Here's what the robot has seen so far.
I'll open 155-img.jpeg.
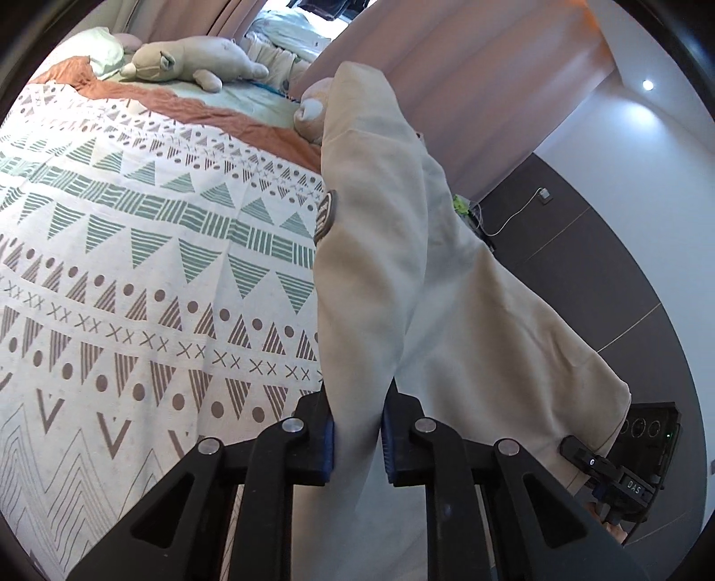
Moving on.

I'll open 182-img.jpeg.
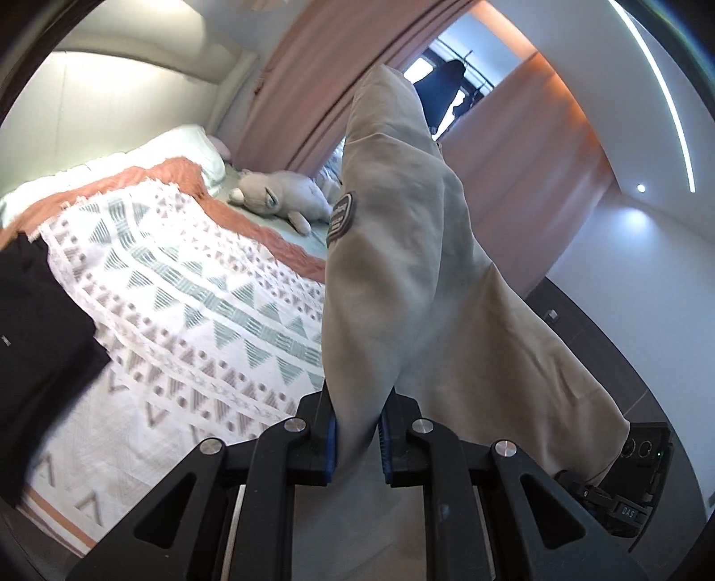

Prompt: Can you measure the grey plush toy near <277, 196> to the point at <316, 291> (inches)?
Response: Approx. 19.1 in

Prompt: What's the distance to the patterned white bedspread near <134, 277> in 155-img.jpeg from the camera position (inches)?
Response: Approx. 9.3 in

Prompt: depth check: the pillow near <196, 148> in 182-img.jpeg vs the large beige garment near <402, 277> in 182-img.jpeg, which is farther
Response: The pillow

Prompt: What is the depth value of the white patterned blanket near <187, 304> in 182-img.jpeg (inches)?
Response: Approx. 19.8 in

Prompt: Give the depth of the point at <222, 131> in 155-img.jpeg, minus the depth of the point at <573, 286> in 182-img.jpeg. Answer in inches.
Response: -43.9 in

